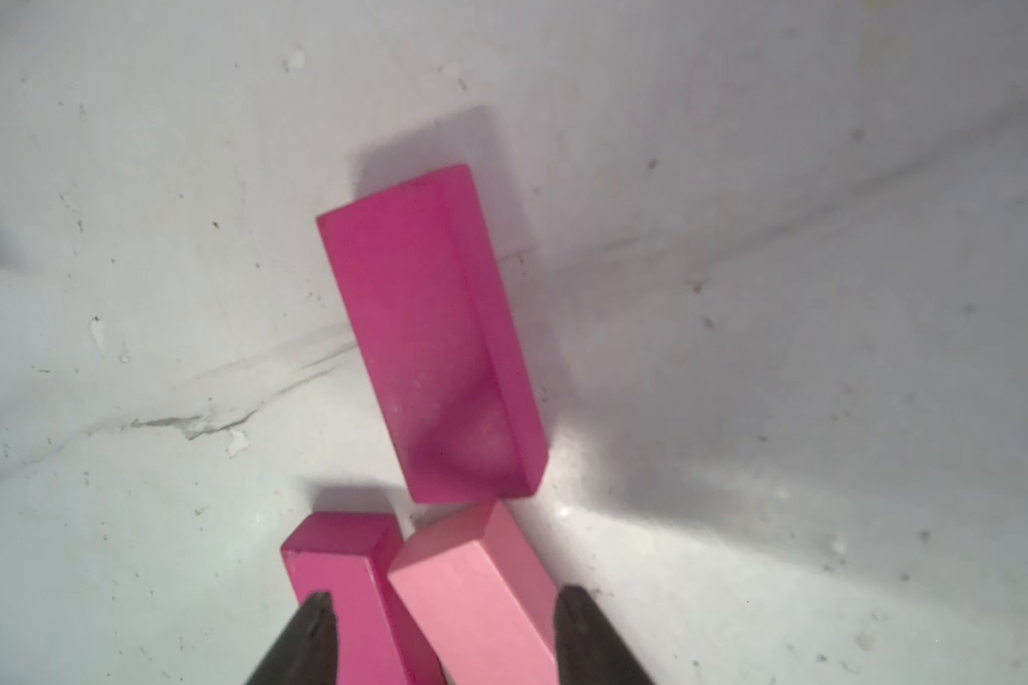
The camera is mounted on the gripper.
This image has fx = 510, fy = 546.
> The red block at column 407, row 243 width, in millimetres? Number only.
30
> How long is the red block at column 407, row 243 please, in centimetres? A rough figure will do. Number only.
6
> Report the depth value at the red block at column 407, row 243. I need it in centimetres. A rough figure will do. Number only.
9
